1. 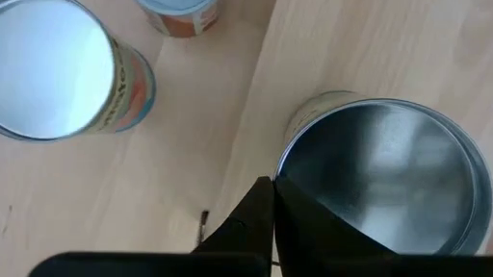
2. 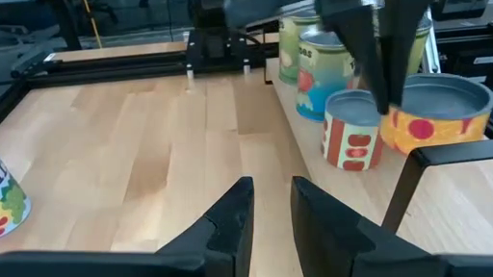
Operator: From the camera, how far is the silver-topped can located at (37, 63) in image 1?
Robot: Maybe 13.6 centimetres.
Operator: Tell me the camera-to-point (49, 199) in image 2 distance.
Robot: It's about 36.2 centimetres away.
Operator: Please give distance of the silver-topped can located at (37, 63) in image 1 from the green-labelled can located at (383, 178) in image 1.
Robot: Roughly 15.8 centimetres.
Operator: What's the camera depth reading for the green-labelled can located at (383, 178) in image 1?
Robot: The green-labelled can located at (383, 178) in image 1 sits about 12.9 centimetres away.
